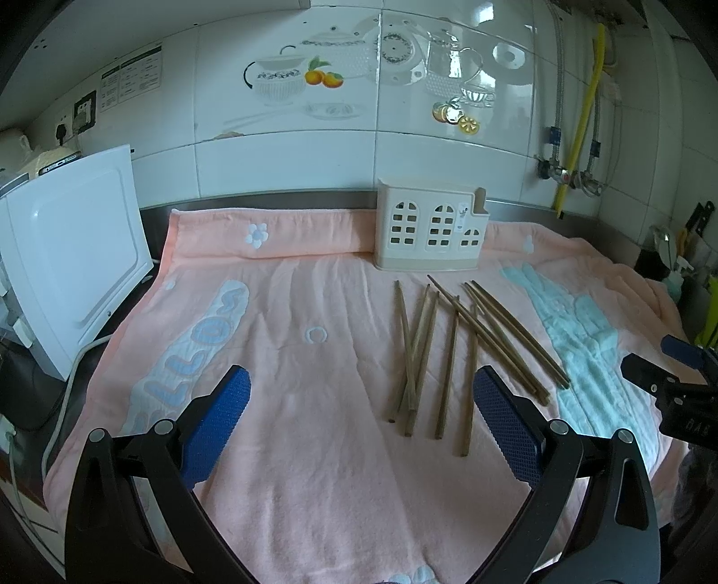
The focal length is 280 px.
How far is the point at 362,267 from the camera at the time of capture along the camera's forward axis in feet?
1.520

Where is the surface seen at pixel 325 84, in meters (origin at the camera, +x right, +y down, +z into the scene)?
(-0.060, -0.347, 0.369)

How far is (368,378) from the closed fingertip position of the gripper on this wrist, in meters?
0.147

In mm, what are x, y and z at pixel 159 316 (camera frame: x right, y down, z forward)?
(-293, 37, 324)

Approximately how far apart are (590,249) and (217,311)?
0.810 m

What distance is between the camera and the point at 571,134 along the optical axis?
0.429 meters

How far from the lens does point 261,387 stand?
0.248m

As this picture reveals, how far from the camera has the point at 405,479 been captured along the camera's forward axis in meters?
0.179

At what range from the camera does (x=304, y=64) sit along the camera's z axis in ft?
1.119

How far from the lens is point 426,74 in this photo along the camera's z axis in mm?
371

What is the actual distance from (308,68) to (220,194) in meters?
0.278

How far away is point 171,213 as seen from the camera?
1.237 feet

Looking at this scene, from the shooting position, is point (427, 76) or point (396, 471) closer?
point (396, 471)

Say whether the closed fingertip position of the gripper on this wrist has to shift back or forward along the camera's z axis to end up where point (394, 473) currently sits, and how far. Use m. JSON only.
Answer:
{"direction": "forward", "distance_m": 0.053}

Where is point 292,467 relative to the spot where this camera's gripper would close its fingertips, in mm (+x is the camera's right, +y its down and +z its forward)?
(-54, 105, 52)

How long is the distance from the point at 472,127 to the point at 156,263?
0.663 metres

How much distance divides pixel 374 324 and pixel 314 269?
0.527 ft

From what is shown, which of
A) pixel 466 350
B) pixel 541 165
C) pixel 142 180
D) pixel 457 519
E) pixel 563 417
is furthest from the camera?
pixel 541 165

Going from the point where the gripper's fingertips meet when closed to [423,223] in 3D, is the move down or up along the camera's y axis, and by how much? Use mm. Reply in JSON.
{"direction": "up", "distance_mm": 141}

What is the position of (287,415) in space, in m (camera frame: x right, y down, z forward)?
(-0.066, 0.111, 0.225)

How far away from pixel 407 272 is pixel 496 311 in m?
0.161

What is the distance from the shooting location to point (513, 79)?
0.371 meters

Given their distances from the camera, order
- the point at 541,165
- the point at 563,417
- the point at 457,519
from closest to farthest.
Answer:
1. the point at 457,519
2. the point at 563,417
3. the point at 541,165

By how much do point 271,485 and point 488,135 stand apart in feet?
2.035

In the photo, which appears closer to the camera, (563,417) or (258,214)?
(563,417)

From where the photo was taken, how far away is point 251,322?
33.0cm

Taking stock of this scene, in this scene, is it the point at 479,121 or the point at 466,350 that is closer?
the point at 466,350
